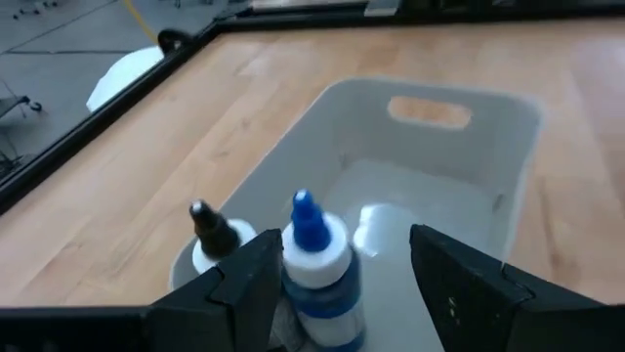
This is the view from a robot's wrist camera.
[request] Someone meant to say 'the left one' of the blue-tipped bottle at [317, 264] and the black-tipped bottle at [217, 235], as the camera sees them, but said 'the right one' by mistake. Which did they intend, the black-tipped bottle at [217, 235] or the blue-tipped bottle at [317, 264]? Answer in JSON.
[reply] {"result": "the black-tipped bottle"}
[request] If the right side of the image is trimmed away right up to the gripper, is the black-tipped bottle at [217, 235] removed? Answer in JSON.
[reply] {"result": "no"}
